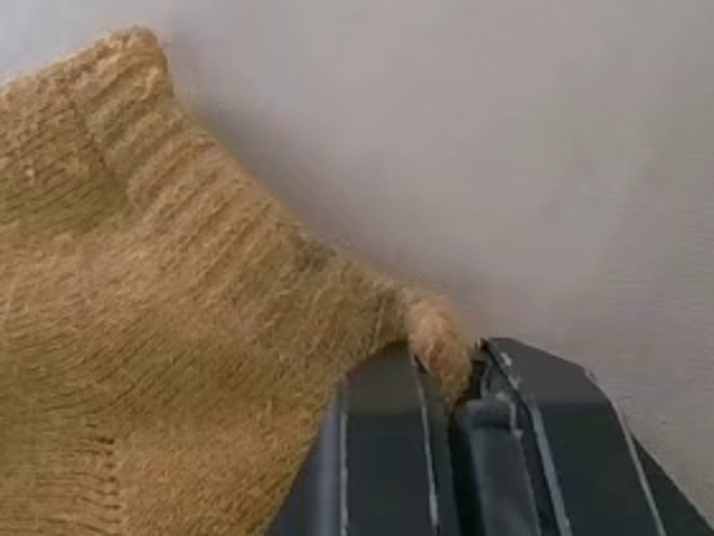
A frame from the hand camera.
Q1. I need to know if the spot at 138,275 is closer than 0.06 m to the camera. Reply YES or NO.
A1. NO

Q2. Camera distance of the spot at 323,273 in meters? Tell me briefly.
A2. The depth of the spot at 323,273 is 0.101 m.

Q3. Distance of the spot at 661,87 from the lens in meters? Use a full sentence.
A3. The camera sees the spot at 661,87 at a depth of 0.111 m.

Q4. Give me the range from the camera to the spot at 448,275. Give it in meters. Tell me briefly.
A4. The camera depth at the spot at 448,275 is 0.112 m.

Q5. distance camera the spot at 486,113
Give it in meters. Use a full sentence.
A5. The picture puts the spot at 486,113 at a depth of 0.118 m.

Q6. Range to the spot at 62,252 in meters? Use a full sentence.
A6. The spot at 62,252 lies at roughly 0.114 m from the camera.

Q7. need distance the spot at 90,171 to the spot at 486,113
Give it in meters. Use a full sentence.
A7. distance from the spot at 90,171 to the spot at 486,113 is roughly 0.046 m

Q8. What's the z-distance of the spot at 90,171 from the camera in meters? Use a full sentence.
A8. Judging by eye, the spot at 90,171 is 0.115 m from the camera.

